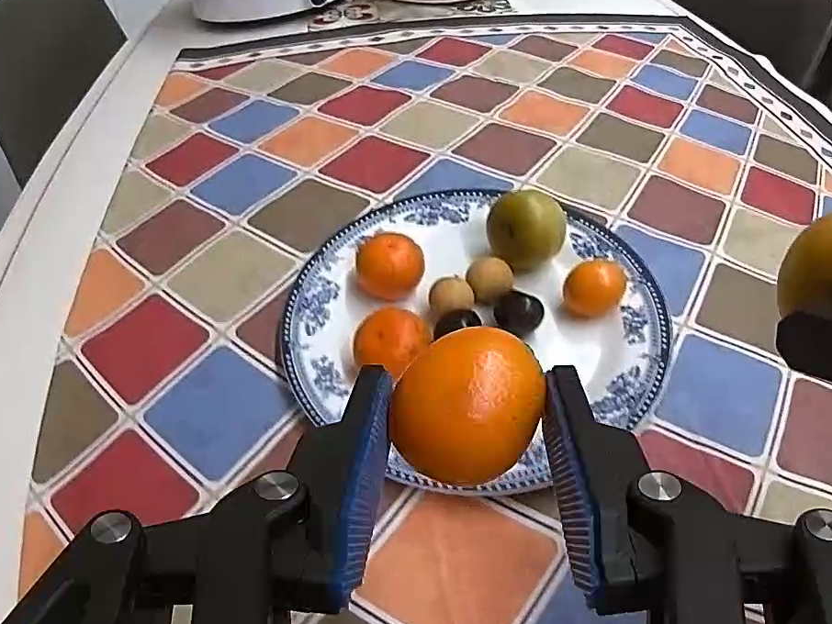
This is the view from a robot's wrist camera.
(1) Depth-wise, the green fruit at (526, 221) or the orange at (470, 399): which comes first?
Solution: orange
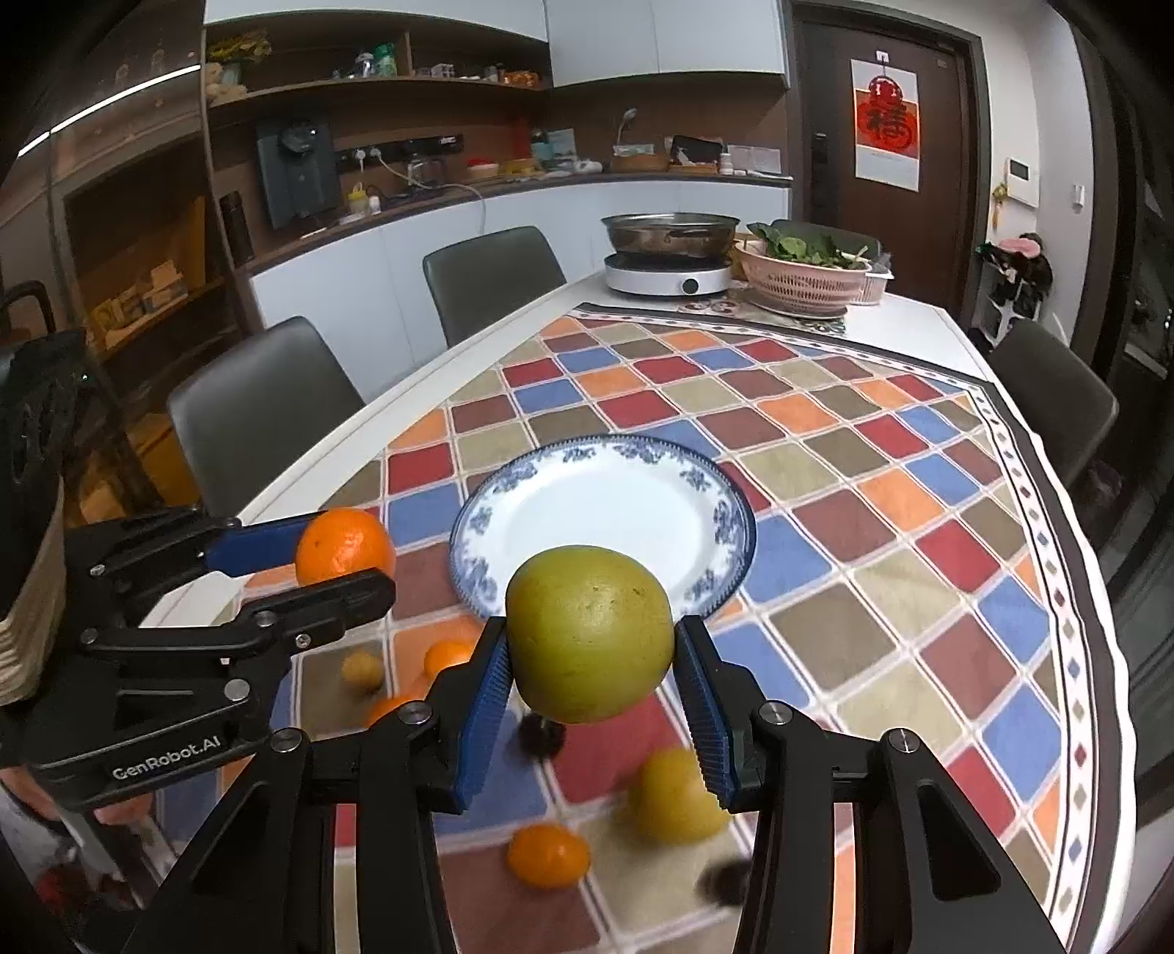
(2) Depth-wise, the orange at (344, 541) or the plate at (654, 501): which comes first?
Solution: orange
